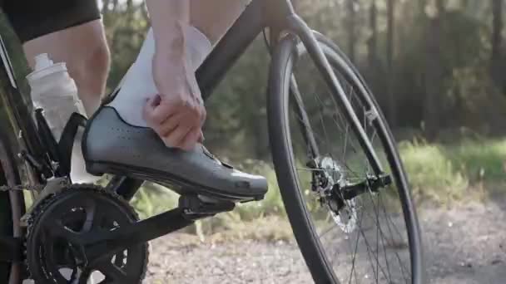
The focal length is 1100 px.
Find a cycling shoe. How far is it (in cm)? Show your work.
Pixel: (162, 161)
Edges: (84, 134), (264, 194)
Size in the image = √((264 − 84)² + (194 − 134)²) = 190 px
Real size ≈ 26.5 cm
Distance = focal length × real size / size in the image = 1100 × 26.5 / 190 = 153.4 cm
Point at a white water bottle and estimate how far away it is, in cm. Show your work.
Pixel: (58, 106)
Edges: (40, 55), (85, 181)
Size in the image = √((85 − 40)² + (181 − 55)²) = 134 px
Real size ≈ 20.7 cm
Distance = focal length × real size / size in the image = 1100 × 20.7 / 134 = 169.9 cm
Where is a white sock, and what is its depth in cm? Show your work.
Pixel: (144, 75)
Edges: (116, 109), (200, 31)
Size in the image = √((200 − 116)² + (109 − 31)²) = 115 px
Real size ≈ 16.2 cm
Distance = focal length × real size / size in the image = 1100 × 16.2 / 115 = 155.0 cm
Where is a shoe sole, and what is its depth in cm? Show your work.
Pixel: (169, 182)
Edges: (86, 164), (262, 198)
Size in the image = √((262 − 86)² + (198 − 164)²) = 179 px
Real size ≈ 25.3 cm
Distance = focal length × real size / size in the image = 1100 × 25.3 / 179 = 155.5 cm
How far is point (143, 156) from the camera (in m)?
1.527
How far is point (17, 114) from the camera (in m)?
1.657
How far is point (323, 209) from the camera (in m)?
1.739
